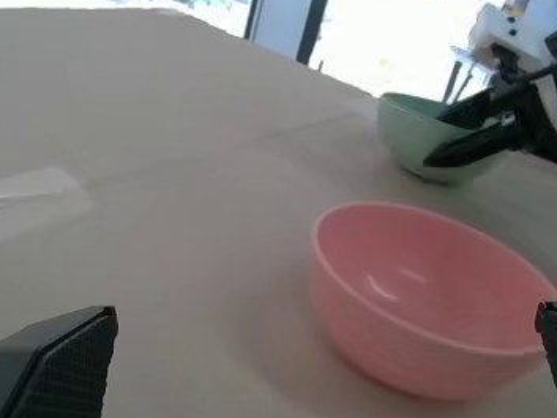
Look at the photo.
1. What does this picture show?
A pink bowl and a pale green bowl sit on a light-coloured surface, with black gripper fingers at the lower edges and another robotic gripper reaching to the green bowl.
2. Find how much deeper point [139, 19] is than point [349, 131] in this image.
22.0 centimeters
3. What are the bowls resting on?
A light-coloured flat surface
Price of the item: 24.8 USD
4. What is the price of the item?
24.8 USD
